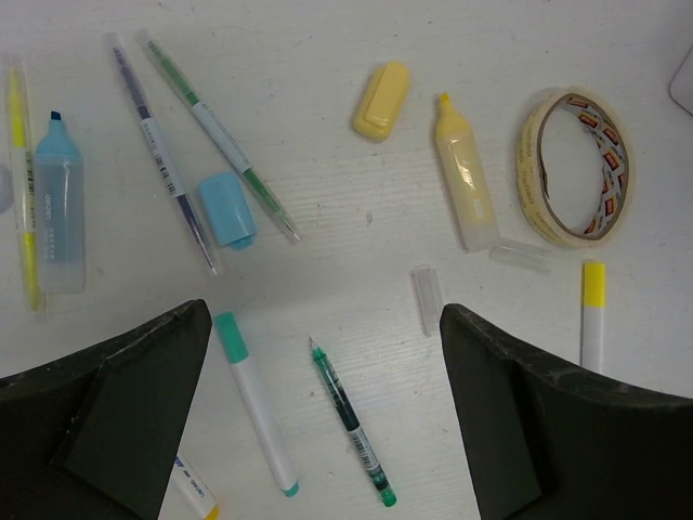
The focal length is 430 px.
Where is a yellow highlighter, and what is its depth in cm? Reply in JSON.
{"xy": [460, 159], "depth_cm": 26.9}
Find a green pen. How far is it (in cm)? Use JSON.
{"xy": [159, 59], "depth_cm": 25.0}
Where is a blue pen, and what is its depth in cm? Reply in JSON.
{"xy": [153, 132], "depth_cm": 24.7}
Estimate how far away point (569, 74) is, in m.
0.289
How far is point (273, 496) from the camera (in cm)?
27.2
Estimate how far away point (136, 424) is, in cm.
10.0
